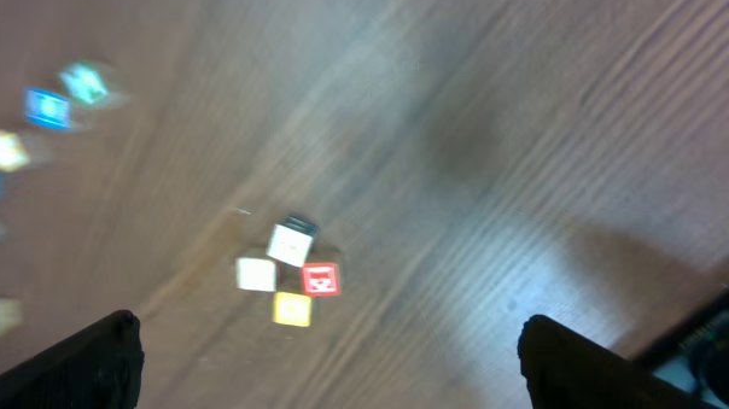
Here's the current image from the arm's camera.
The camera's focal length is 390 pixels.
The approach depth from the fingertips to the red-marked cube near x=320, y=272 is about one hundred ninety-nine millimetres.
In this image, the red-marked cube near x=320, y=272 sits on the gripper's left.
